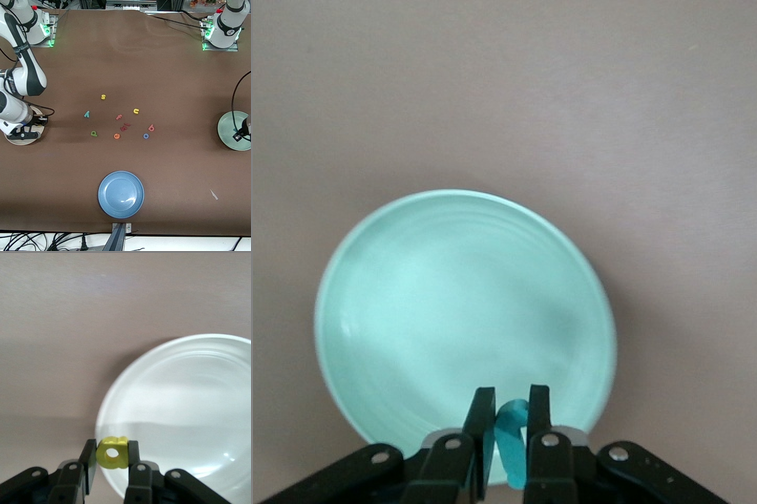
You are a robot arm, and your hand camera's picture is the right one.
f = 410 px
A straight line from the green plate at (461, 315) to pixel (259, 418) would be 193 millimeters long.
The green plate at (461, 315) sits 285 millimeters from the camera.
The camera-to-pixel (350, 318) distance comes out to 294 millimeters.
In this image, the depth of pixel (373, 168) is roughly 290 millimeters.
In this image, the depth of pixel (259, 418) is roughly 336 millimeters.
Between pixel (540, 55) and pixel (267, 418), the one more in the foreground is pixel (540, 55).
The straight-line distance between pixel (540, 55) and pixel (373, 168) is 135 millimeters.
